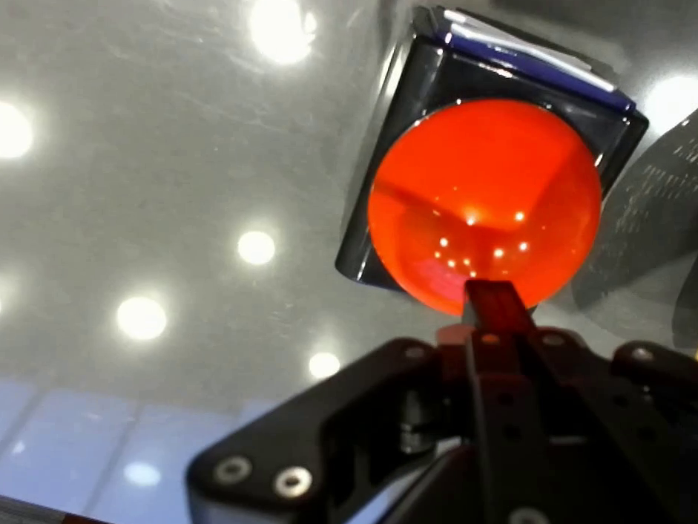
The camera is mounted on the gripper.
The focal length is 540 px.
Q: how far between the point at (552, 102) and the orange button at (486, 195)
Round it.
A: Straight line: 5 cm.
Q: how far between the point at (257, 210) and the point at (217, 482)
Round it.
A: Straight line: 24 cm.
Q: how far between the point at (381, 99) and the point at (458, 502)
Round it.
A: Straight line: 22 cm.
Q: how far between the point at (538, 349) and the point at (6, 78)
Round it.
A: Straight line: 29 cm.
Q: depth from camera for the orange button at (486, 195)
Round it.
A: 18 cm or so.
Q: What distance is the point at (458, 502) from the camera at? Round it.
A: 8 cm.
